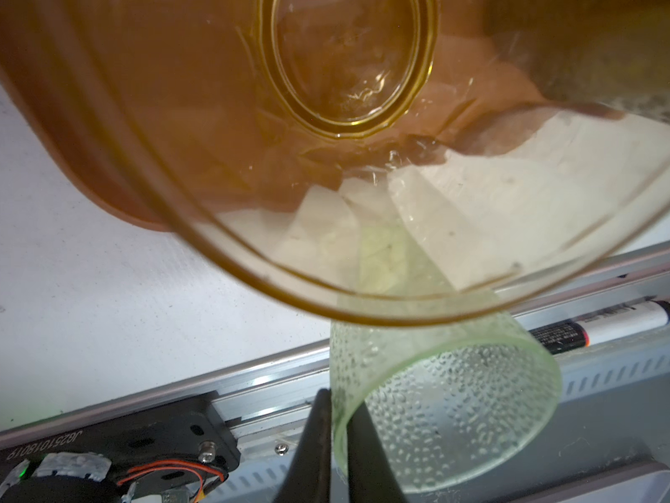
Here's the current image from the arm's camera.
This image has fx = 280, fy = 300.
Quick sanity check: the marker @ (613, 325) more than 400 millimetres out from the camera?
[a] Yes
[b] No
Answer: [b] No
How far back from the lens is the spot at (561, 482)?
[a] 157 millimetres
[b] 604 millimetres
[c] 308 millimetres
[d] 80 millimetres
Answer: [c] 308 millimetres
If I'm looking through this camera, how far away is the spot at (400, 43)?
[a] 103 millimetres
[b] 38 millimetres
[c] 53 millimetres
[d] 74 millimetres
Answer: [a] 103 millimetres
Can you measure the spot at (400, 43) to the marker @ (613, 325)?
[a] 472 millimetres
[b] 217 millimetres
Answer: [b] 217 millimetres
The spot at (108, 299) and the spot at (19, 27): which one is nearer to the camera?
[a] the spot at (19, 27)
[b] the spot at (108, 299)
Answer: [a] the spot at (19, 27)
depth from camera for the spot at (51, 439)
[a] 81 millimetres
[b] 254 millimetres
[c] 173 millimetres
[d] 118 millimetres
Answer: [c] 173 millimetres
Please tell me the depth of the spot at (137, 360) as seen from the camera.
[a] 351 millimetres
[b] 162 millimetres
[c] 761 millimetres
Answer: [b] 162 millimetres
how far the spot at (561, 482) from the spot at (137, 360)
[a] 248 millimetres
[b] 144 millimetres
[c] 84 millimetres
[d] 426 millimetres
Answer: [d] 426 millimetres
